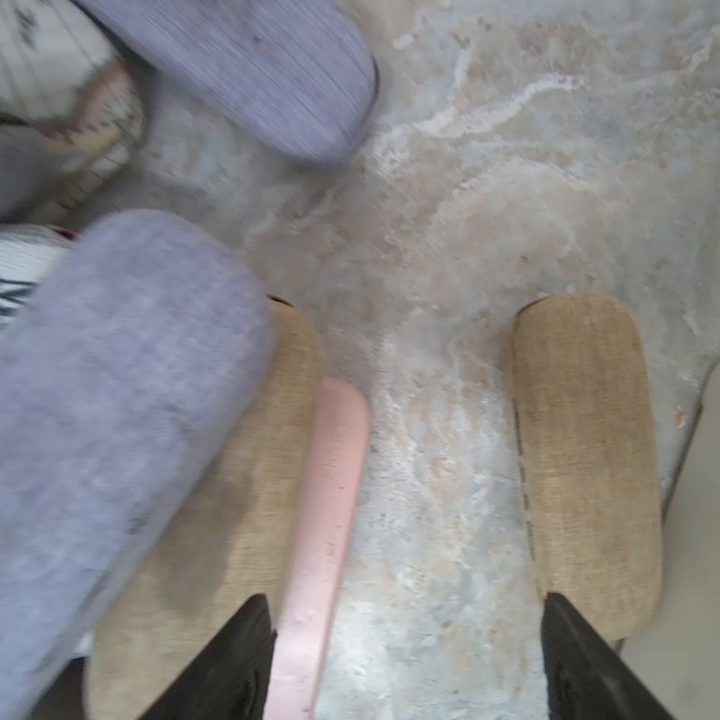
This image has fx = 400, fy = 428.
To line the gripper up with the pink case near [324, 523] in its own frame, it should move 35 mm left and 44 mm down.
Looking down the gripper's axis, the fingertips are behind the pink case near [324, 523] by 71 mm.
